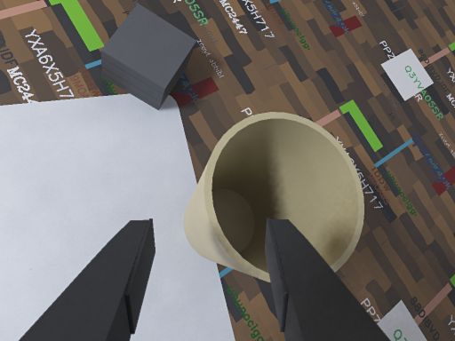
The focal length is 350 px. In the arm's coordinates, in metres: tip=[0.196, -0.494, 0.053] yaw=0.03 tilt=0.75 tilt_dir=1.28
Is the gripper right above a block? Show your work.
Block: at (147, 56)
Going straight down, the gripper lands at: (158, 253)
Offset right in the image: about -0.016 m
Offset up in the image: about 0.115 m
Image right, in the arm's axes = (cos(yaw), sin(yaw)) = (cos(0.03), sin(0.03)) = (1.000, 0.030)
Image up, in the arm's axes = (-sin(yaw), cos(yaw)) = (-0.030, 1.000)
Move = offset right * image right + offset up * image up = -0.016 * (1.000, 0.030) + 0.115 * (-0.030, 1.000) = (-0.019, 0.115) m
Goal = tip + move = (0.196, -0.494) + (-0.019, 0.115) = (0.177, -0.379) m
Distance to move = sqrt((-0.019)^2 + 0.115^2) = 0.117 m
Lined up (within 0.02 m)? 0.117 >= 0.02, so no
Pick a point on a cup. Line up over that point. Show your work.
Cup: at (275, 186)
Going straight down, the gripper lands at: (158, 253)
Offset right in the image: about 0.061 m
Offset up in the image: about 0.036 m
Image right, in the arm's axes = (cos(yaw), sin(yaw)) = (cos(0.03), sin(0.03)) = (1.000, 0.030)
Image up, in the arm's axes = (-sin(yaw), cos(yaw)) = (-0.030, 1.000)
Move = offset right * image right + offset up * image up = 0.061 * (1.000, 0.030) + 0.036 * (-0.030, 1.000) = (0.060, 0.038) m
Goal = tip + move = (0.196, -0.494) + (0.060, 0.038) = (0.256, -0.456) m
Distance to move = sqrt(0.060^2 + 0.038^2) = 0.071 m
Lined up before moving (within 0.02 m)? 0.071 >= 0.02, so no
